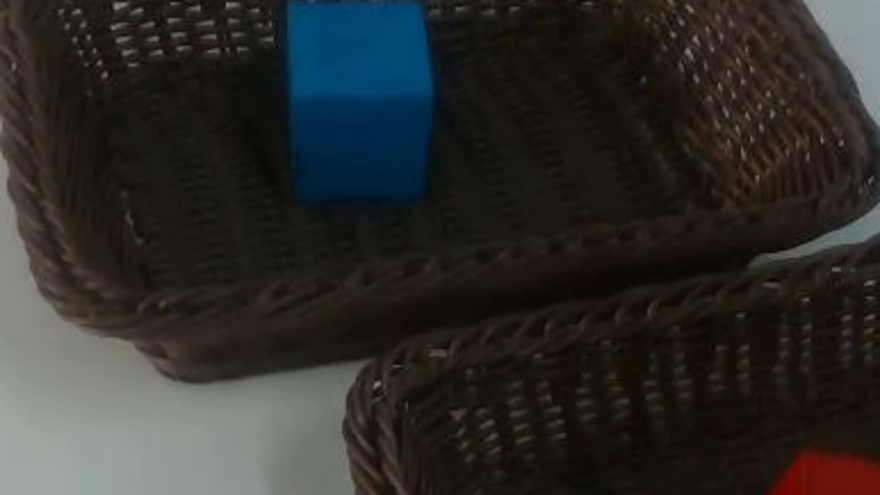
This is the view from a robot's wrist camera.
The width across the blue cube works out to 49 mm.
Measured end to end, the blue cube is approximately 69 mm.
The camera is separated from the blue cube by 482 mm.
